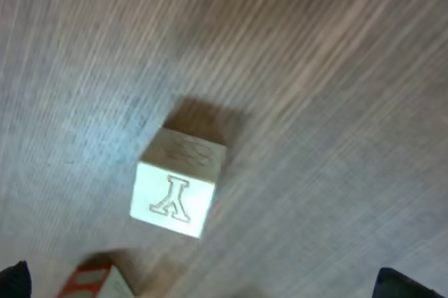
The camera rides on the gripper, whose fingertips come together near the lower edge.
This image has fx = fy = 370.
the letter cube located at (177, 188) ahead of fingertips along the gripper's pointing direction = 0.050 metres
